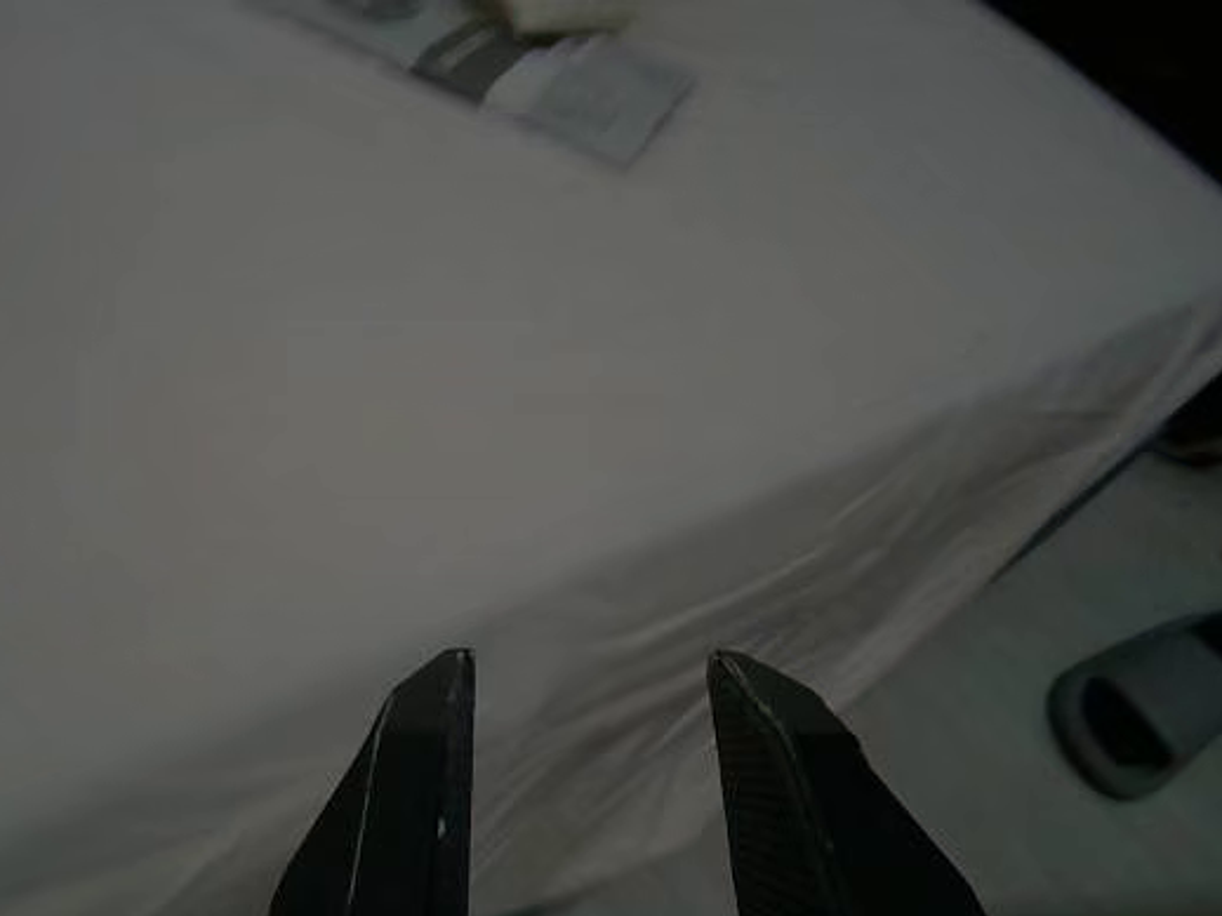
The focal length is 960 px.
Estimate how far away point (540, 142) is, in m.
0.453
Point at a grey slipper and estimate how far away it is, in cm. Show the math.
Pixel: (1150, 709)
Edge pixels: (1112, 648), (1186, 762)
Span in pixels = √((1186 − 1112)² + (762 − 648)²) = 136 px
Actual span ≈ 12.2 cm
Depth = focal length × actual span ÷ span in pixels = 960 × 12.2 ÷ 136 = 86.1 cm
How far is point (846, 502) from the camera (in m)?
0.401
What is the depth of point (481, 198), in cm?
41.4
